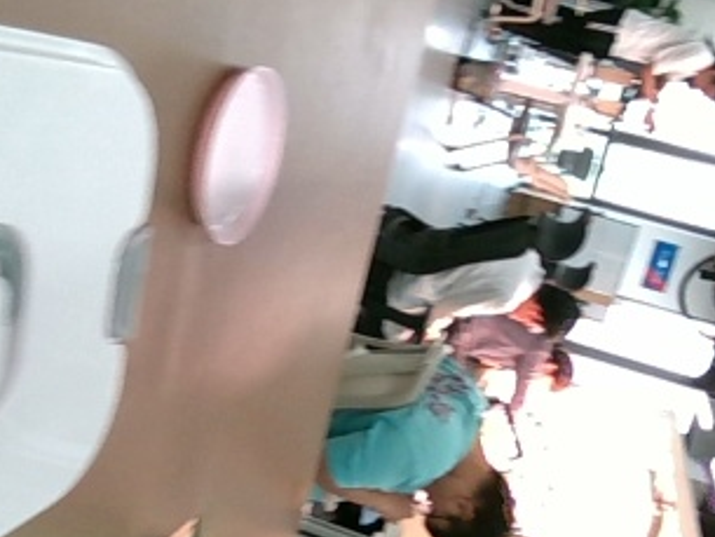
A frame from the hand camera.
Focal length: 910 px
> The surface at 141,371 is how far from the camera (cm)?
It's about 87.4 cm away.
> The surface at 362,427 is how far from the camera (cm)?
It's about 201.3 cm away.
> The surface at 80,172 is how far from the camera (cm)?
It's about 41.5 cm away.
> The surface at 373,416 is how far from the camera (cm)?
It's about 202.2 cm away.
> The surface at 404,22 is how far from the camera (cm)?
It's about 140.7 cm away.
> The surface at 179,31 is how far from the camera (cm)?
It's about 77.6 cm away.
